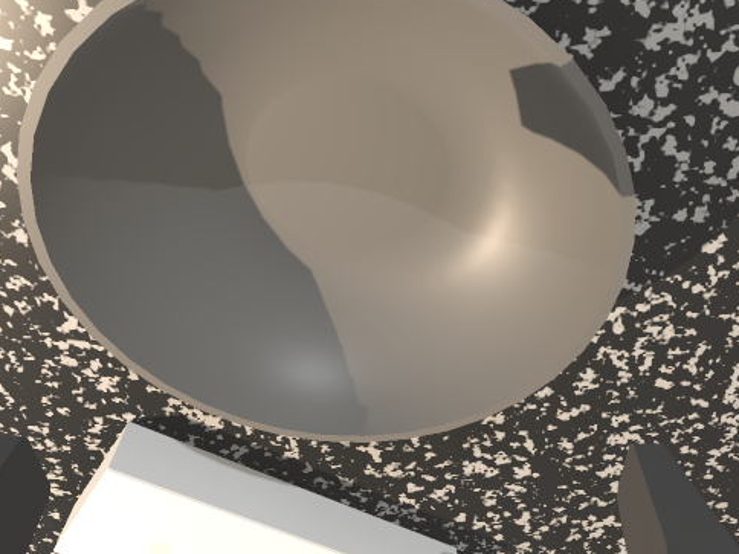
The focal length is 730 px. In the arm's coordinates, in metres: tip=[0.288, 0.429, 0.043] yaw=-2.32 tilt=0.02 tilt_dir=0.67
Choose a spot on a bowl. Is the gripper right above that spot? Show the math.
Bowl: at (325, 191)
Where the gripper would land: (375, 183)
Offset right in the picture ≈ -0.014 m
Offset up in the picture ≈ -0.004 m
Picture right, in the arm's axes = (cos(yaw), sin(yaw)) = (cos(-2.32), sin(-2.32)) = (-0.681, -0.732)
Picture up, in the arm's axes = (-sin(yaw), cos(yaw)) = (0.732, -0.681)
Move = offset right × picture right + offset up × picture up = -0.014 × (-0.681, -0.732) + (-0.004) × (0.732, -0.681) = (0.007, 0.013) m
New position = tip + move = (0.288, 0.429) + (0.007, 0.013) = (0.295, 0.442) m
Distance to move = √(0.007² + 0.013²) = 0.015 m
Lined up (within 0.02 m)? 0.015 < 0.02, so yes
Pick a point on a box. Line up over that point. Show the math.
Box: at (237, 528)
Where the gripper would land: (375, 183)
Offset right in the picture ≈ -0.057 m
Offset up in the picture ≈ -0.150 m
Picture right, in the arm's axes = (cos(yaw), sin(yaw)) = (cos(-2.32), sin(-2.32)) = (-0.681, -0.732)
Picture up, in the arm's axes = (-sin(yaw), cos(yaw)) = (0.732, -0.681)
Move = offset right × picture right + offset up × picture up = -0.057 × (-0.681, -0.732) + (-0.150) × (0.732, -0.681) = (-0.071, 0.144) m
New position = tip + move = (0.288, 0.429) + (-0.071, 0.144) = (0.217, 0.573) m
Distance to move = √((-0.071)² + 0.144²) = 0.161 m
Lined up already (within 0.02 m)? 0.161 ≥ 0.02, so no
